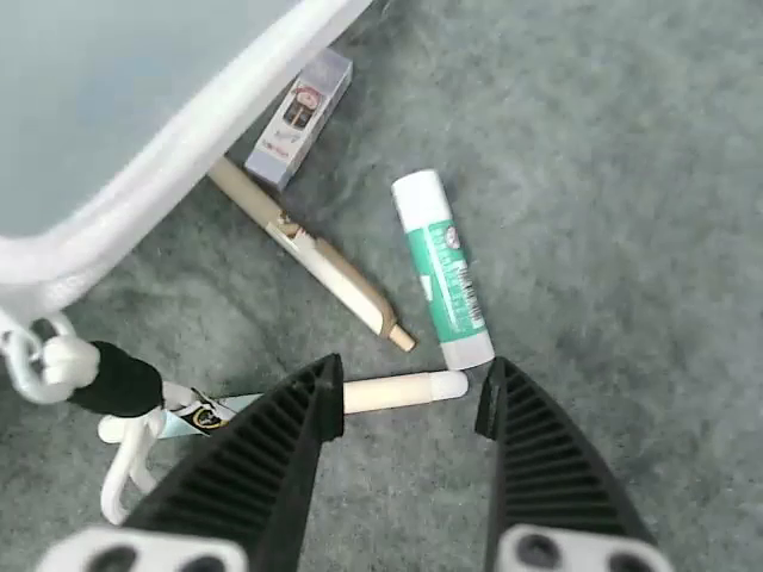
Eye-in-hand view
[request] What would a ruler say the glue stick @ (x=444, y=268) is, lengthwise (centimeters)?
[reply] It comes to about 8.2 cm.
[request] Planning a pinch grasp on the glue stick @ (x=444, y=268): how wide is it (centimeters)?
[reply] roughly 2.0 cm
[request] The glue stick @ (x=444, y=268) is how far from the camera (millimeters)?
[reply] The glue stick @ (x=444, y=268) sits about 216 mm away.
